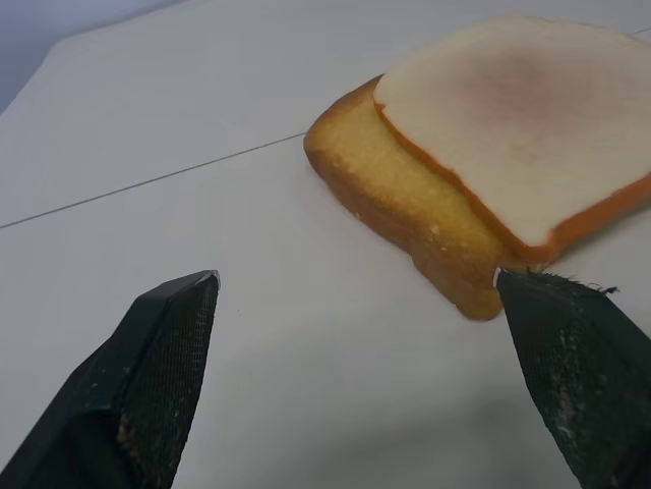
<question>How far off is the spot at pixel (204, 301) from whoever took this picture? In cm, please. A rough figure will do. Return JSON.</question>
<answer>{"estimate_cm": 9}</answer>
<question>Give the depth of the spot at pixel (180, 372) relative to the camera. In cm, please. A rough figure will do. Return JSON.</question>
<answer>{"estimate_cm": 8}</answer>
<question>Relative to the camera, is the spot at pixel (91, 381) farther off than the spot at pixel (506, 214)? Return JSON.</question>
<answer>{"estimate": false}</answer>
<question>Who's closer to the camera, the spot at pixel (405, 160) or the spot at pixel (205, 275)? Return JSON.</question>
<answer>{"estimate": "spot at pixel (205, 275)"}</answer>
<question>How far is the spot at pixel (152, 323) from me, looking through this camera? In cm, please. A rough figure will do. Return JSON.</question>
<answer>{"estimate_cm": 7}</answer>
